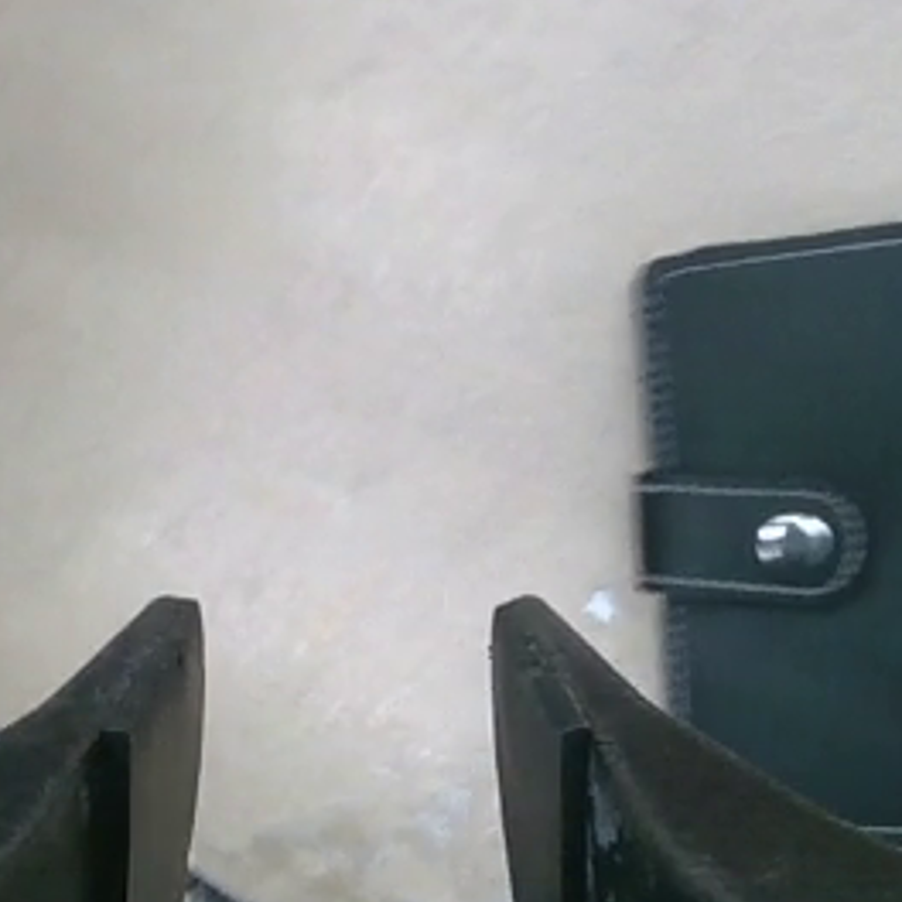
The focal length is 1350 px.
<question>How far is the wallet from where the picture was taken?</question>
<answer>The distance from the camera to the wallet is 22 centimetres.</answer>
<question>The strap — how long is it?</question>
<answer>Lengthwise, the strap comes in at around 4 centimetres.</answer>
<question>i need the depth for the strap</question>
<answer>The camera sees the strap at a depth of 23 centimetres.</answer>
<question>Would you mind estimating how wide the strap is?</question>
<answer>In reality, the strap is 2 centimetres wide.</answer>
